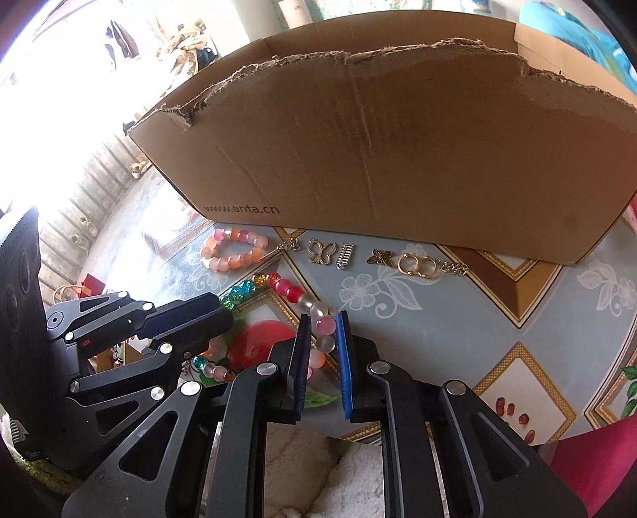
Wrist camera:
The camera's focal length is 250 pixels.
Q: Which of the point at (340, 327) and the point at (214, 70) is the camera farther from?
A: the point at (214, 70)
Q: Which of the point at (241, 249) and the point at (208, 379) is the camera farther from?
A: the point at (241, 249)
Q: Let me know the depth of the point at (157, 329).
A: approx. 12.3 cm
Q: depth of the point at (326, 384)
A: approx. 11.4 cm
Q: Distance of the point at (482, 258) from the lens?
A: approx. 12.2 cm
Q: Tell me how far it is between the point at (482, 258) and the point at (340, 327).
A: approx. 9.3 cm
